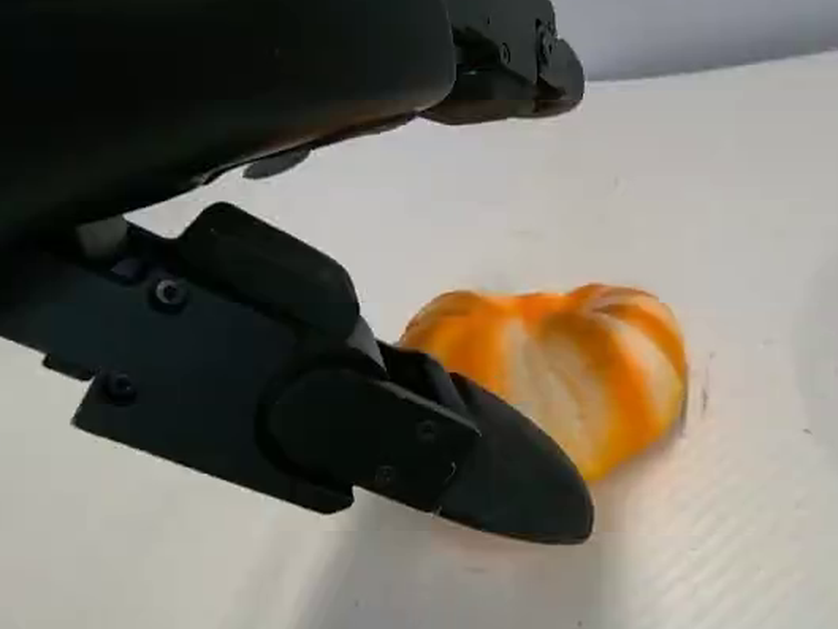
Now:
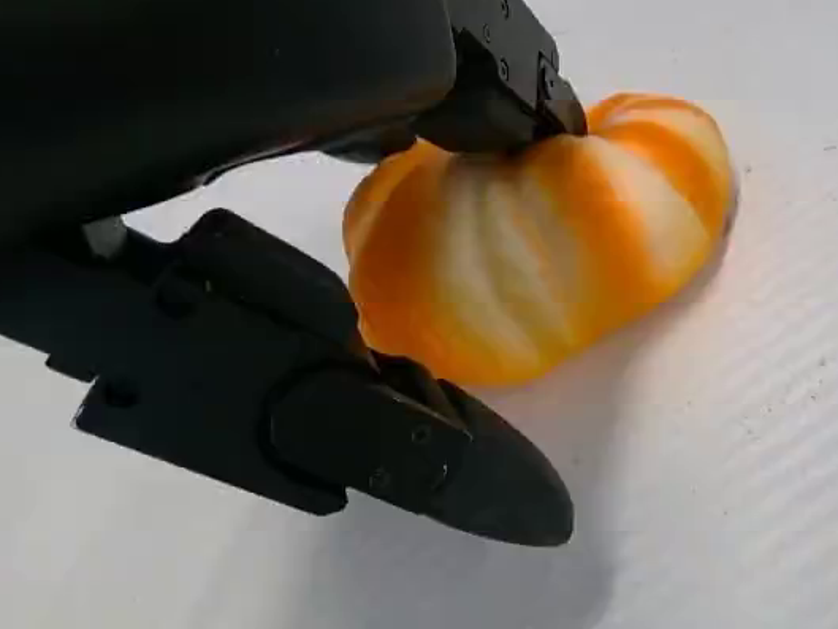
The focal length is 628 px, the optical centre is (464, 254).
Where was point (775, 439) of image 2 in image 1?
[774, 569]
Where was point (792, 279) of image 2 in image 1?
[760, 442]
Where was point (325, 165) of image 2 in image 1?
hidden
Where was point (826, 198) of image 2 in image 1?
[772, 380]
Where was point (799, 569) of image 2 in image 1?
out of view
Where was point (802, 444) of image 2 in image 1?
[795, 572]
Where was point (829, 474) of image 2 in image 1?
[820, 595]
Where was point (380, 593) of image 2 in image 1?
out of view
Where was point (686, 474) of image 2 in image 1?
[710, 601]
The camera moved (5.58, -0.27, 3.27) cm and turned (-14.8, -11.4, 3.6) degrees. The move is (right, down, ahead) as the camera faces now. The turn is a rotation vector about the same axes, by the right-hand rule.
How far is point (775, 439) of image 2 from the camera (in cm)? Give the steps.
Match in image 1: (774, 569)
Lens distortion: small
With the camera's turn undone = (774, 569) rotated by (14.8, 11.4, -3.6) degrees = (926, 387)
Disparity in x = 926 - 775 = 151 px
Pixels from centre = 926 - 464 = 462 px
Depth = (focal length × move right - pixels from centre × move ahead) / disparity = (628 × 5.58 - 462 × 3.27) / 151 = (3504.24 - 1510.74) / 151 = 1993.5 / 151 = 13.2 cm
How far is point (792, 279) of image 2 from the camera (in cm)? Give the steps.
Match in image 1: (760, 442)
Lens distortion: small
With the camera's turn undone = (760, 442) rotated by (14.8, 11.4, -3.6) degrees = (922, 262)
Disparity in x = 922 - 792 = 130 px
Pixels from centre = 922 - 464 = 458 px
Depth = (focal length × move right - pixels from centre × move ahead) / disparity = (628 × 5.58 - 458 × 3.27) / 130 = (3504.24 - 1497.66) / 130 = 2006.58 / 130 = 15.4 cm
